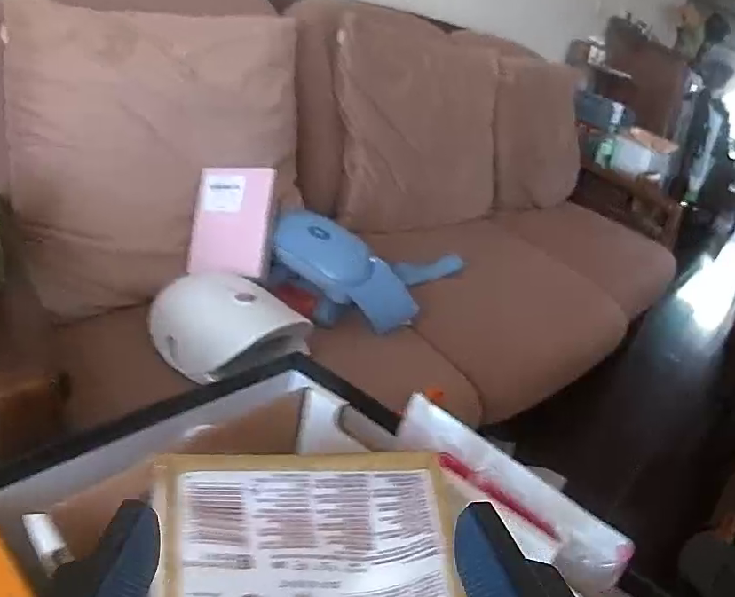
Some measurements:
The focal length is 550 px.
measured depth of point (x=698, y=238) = 361 cm
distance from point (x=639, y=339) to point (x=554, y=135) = 94 cm
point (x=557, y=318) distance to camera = 108 cm
